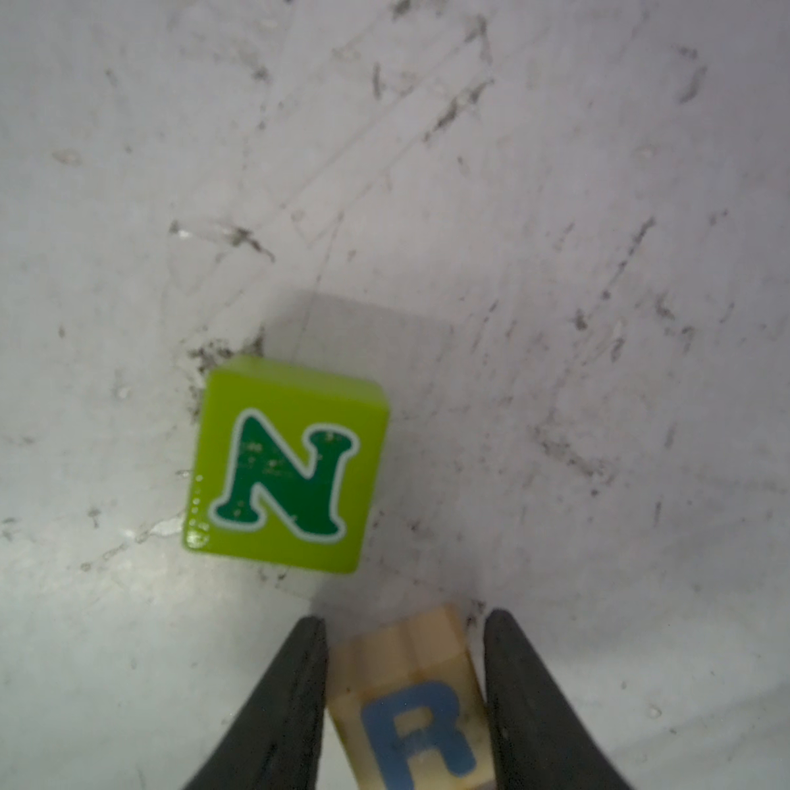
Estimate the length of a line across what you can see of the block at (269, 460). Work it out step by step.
Actual span ≈ 2.9 cm
Endpoints: (197, 449), (374, 478)
Apparent span = sqrt((374 - 197)^2 + (478 - 449)^2) = 179 px
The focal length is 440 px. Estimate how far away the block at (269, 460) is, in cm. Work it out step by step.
Depth = focal length * actual span / apparent span = 440 * 2.9 / 179 = 7.1 cm
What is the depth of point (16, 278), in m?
0.082
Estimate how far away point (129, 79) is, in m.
0.080
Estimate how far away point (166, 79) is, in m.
0.081
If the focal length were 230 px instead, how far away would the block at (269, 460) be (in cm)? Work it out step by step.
Depth = focal length * actual span / apparent span = 230 * 2.9 / 179 = 3.7 cm
